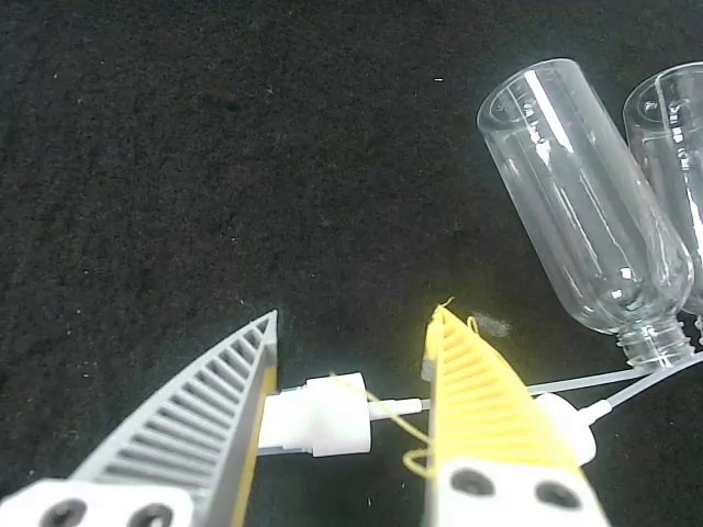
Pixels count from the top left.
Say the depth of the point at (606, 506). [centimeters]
Around 15.8 cm.
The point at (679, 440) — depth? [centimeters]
Approximately 16.9 cm.
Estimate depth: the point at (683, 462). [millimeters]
The camera is 167 mm from the point at (683, 462).
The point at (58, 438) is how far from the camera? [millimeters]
Estimated at 147 mm.
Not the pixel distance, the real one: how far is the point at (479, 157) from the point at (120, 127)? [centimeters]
About 14.1 cm.
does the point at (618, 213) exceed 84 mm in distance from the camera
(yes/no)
yes
